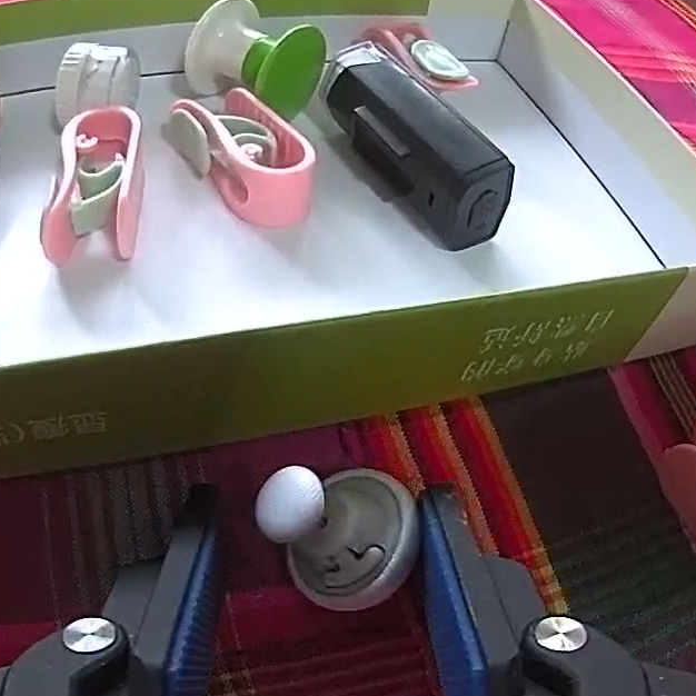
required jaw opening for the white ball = 12 millimeters
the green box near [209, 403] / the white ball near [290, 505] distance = 25 millimeters
